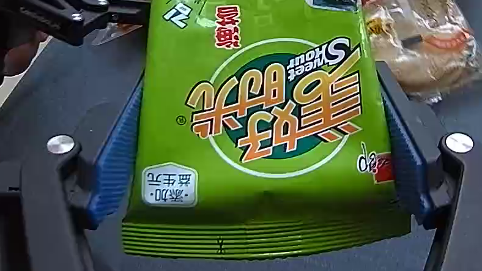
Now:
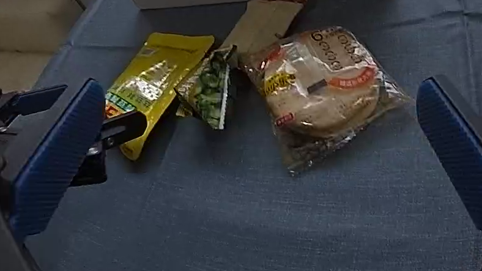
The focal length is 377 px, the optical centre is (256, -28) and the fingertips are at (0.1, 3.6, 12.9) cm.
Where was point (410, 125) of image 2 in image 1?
out of view
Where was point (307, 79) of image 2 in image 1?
[403, 32]
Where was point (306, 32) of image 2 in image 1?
out of view
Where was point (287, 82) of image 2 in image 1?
[382, 30]
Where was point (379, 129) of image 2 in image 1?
[463, 98]
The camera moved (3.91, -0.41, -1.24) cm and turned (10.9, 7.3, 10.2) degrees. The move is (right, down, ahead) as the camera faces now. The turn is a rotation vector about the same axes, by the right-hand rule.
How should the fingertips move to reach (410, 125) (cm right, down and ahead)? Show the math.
Same point in image 1: out of view, so can't triangulate
Estimated depth ≈ 20.0 cm
Right of the camera ≈ 9.2 cm
Down from the camera ≈ 9.2 cm
From the fingertips = (right, down, depth) − fingertips = (9.2, 9.2, 20.0) − (0.1, 3.6, 12.9) = (9.1, 5.6, 7.1) cm
Between the fingers? no
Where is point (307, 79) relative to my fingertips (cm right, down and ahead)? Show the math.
Same point in image 1: (403, 32)
Lens distortion: too large to triangulate
Estimated depth ≈ 23.1 cm
Right of the camera ≈ 3.3 cm
Down from the camera ≈ 6.8 cm
From the fingertips = (right, down, depth) − fingertips = (3.3, 6.8, 23.1) − (0.1, 3.6, 12.9) = (3.2, 3.2, 10.2) cm
Between the fingers? no
